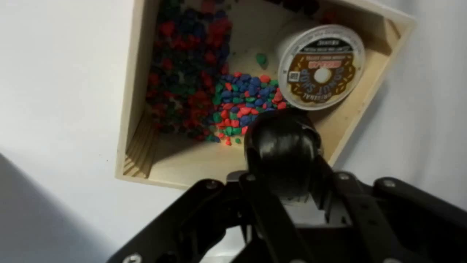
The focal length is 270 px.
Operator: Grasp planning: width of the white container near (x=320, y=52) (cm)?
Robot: 4.9 centimetres.
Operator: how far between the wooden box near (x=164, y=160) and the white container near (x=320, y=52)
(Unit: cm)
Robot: 12.4 centimetres.
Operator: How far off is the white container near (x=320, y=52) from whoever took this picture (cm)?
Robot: 14.6 centimetres.
